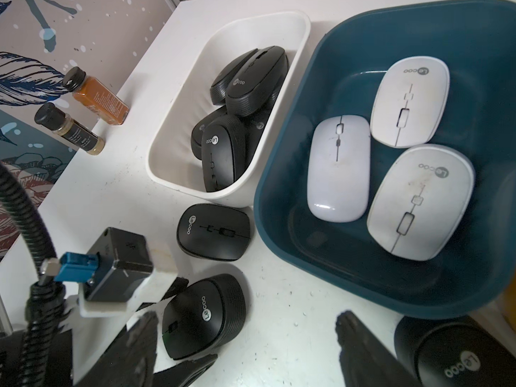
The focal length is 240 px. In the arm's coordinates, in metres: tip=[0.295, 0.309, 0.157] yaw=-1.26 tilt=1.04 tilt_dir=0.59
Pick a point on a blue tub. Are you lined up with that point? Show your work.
Blue tub: at (424, 10)
Where the gripper would land if lowered straight down: (317, 328)
Gap right in the picture ≈ 0.140 m
Gap up in the picture ≈ 0.233 m
Picture right, in the arm's axes = (cos(yaw), sin(yaw)) = (cos(-1.26), sin(-1.26)) = (0.306, -0.952)
Picture up, in the arm's axes = (-sin(yaw), cos(yaw)) = (0.952, 0.306)
Move = gap right * picture right + gap up * picture up = 0.140 * (0.306, -0.952) + 0.233 * (0.952, 0.306) = (0.265, -0.062) m
New position = tip + move = (0.295, 0.309) + (0.265, -0.062) = (0.560, 0.247) m
Distance to move = sqrt(0.265^2 + (-0.062)^2) = 0.272 m
Lined up (within 0.02 m)? 0.272 >= 0.02, so no
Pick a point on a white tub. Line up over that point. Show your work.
White tub: at (230, 25)
Where the gripper would land if lowered straight down: (317, 328)
Gap right in the picture ≈ -0.061 m
Gap up in the picture ≈ 0.358 m
Picture right, in the arm's axes = (cos(yaw), sin(yaw)) = (cos(-1.26), sin(-1.26)) = (0.306, -0.952)
Picture up, in the arm's axes = (-sin(yaw), cos(yaw)) = (0.952, 0.306)
Move = gap right * picture right + gap up * picture up = -0.061 * (0.306, -0.952) + 0.358 * (0.952, 0.306) = (0.322, 0.168) m
New position = tip + move = (0.295, 0.309) + (0.322, 0.168) = (0.617, 0.477) m
Distance to move = sqrt(0.322^2 + 0.168^2) = 0.363 m
Lined up before moving (within 0.02 m)? 0.363 >= 0.02, so no
